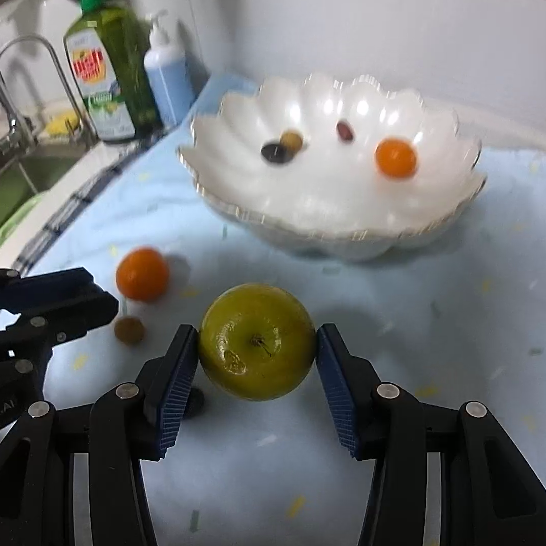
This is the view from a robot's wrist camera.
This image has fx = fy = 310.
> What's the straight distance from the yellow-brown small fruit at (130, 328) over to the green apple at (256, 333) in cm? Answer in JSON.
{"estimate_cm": 14.4}
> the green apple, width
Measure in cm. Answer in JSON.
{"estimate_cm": 4.4}
